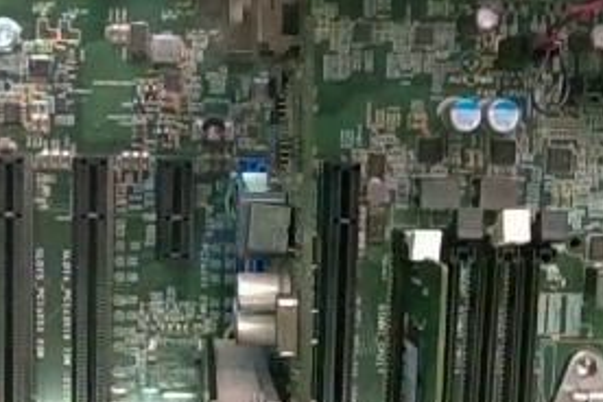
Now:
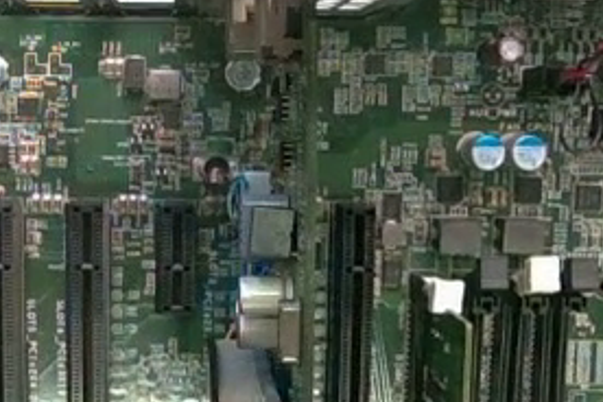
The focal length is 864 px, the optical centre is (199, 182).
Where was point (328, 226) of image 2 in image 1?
[317, 182]
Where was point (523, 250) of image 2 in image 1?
[497, 206]
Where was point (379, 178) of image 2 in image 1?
[364, 139]
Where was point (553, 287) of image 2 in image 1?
[525, 237]
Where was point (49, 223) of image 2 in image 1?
[57, 178]
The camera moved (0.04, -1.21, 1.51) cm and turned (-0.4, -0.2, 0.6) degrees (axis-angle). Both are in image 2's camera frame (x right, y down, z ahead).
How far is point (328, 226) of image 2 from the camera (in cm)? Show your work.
Same point in image 1: (317, 182)
Lens distortion: small
Corrected for the turn = (317, 182) rotated by (0.4, 0.2, -0.6) degrees = (320, 175)
Shift in y = 175 - 226 = -51 px
Pixels from centre = 175 - 182 = -7 px
Depth = (focal length × move down - pixels from centre × move ahead) / shift = (864 × (-1.21) - (-7) × 1.51) / (-51) = (-1045.44 - (-10.57)) / (-51) = -1034.87 / (-51) = 20.3 cm
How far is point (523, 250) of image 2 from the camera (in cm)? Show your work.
Same point in image 1: (497, 206)
Lens distortion: small
Corrected for the turn = (497, 206) rotated by (0.4, 0.2, -0.6) degrees = (501, 197)
Shift in y = 197 - 250 = -53 px
Pixels from centre = 197 - 182 = 15 px
Depth = (focal length × move down - pixels from centre × move ahead) / shift = (864 × (-1.21) - 15 × 1.51) / (-53) = (-1045.44 - 22.65) / (-53) = -1068.09 / (-53) = 20.2 cm
